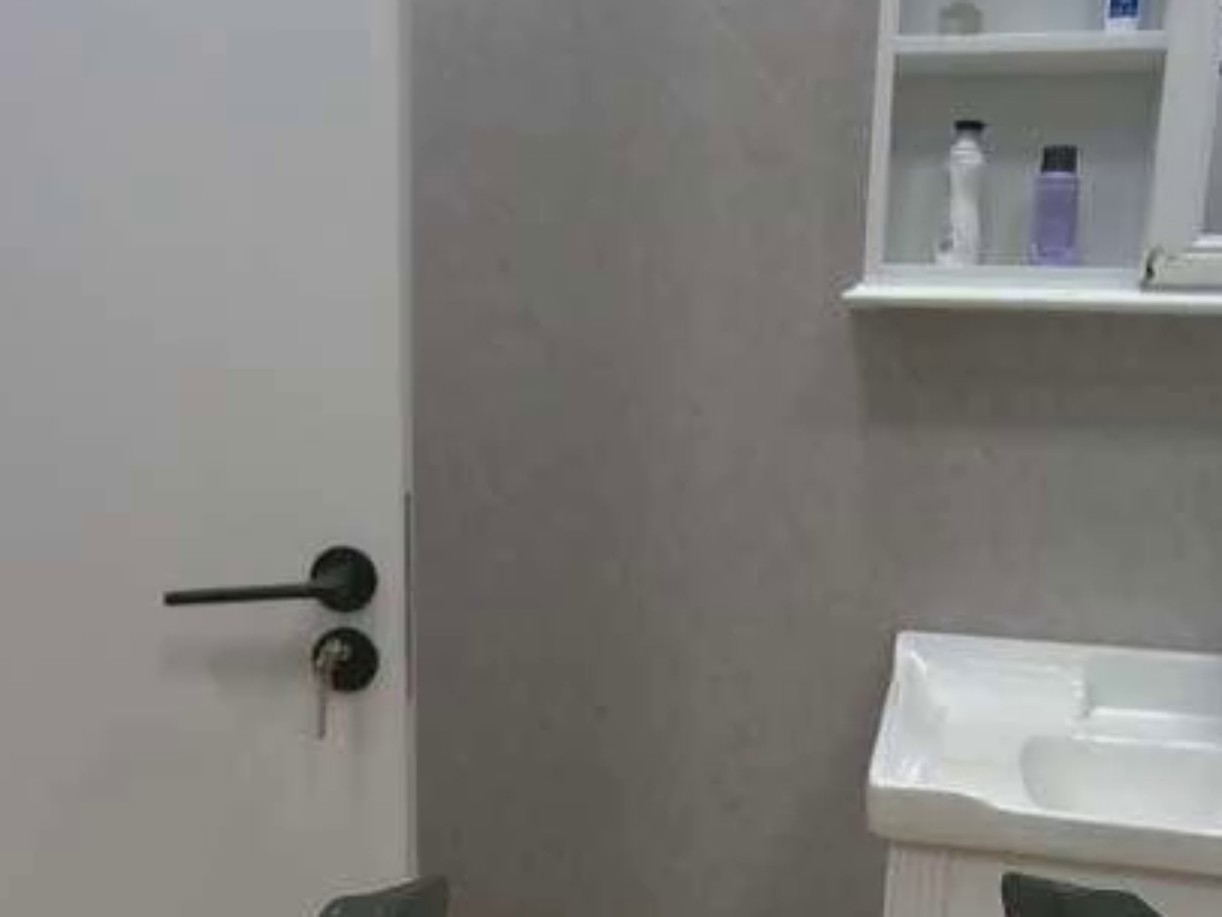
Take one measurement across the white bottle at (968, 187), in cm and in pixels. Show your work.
Actual size ≈ 14.8 cm
Edges: (959, 267), (977, 123)
Size in the image = √((977 − 959)² + (267 − 123)²) = 145 px
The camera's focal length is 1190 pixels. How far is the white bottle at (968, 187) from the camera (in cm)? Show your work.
Depth = focal length × actual size / size in the image = 1190 × 14.8 / 145 = 121.5 cm
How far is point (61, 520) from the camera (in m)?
0.942
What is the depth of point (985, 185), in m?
1.295
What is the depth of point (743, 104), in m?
1.341
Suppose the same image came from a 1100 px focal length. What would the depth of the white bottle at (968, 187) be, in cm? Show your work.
Depth = focal length × actual size / size in the image = 1100 × 14.8 / 145 = 112.3 cm
